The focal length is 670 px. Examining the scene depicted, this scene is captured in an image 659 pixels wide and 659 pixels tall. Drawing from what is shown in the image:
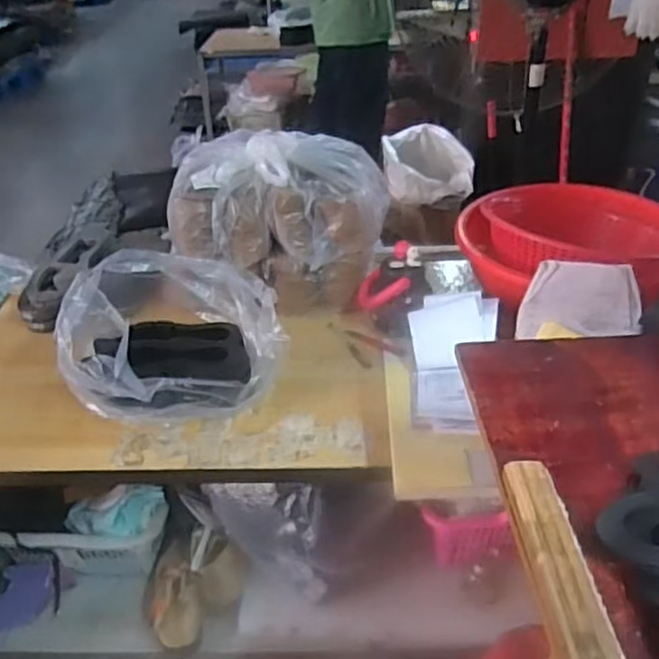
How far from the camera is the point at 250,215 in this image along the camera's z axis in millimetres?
1212

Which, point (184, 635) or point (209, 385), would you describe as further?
point (184, 635)

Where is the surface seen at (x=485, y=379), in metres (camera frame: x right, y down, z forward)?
(0.173, 0.056, 0.751)

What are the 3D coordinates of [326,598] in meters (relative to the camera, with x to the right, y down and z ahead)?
(-0.006, 0.491, 1.224)

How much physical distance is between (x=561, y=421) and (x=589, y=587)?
21.6cm

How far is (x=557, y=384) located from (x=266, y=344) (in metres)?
0.473

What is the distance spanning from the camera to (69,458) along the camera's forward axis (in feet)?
3.392

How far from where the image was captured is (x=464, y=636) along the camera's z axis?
1.228 meters

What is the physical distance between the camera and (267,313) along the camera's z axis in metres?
1.057

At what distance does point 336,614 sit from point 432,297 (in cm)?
60.6

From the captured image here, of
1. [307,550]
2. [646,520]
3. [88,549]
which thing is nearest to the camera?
[646,520]

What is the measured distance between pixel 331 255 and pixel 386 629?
0.698 metres

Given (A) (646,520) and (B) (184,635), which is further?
(B) (184,635)

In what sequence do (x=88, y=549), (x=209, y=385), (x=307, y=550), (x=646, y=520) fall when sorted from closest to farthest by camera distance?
(x=646, y=520) → (x=209, y=385) → (x=307, y=550) → (x=88, y=549)

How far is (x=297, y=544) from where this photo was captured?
3.718 feet

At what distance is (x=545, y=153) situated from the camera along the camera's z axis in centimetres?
241.9

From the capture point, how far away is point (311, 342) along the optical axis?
1265mm

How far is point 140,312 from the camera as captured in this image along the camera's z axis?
51.79 inches

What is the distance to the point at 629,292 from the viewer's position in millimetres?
1082

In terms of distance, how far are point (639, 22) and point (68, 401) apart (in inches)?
40.91

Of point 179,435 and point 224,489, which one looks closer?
point 179,435

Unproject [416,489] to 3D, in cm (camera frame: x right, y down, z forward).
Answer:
(11.9, 21.9, 92.0)

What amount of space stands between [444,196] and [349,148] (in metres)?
1.332
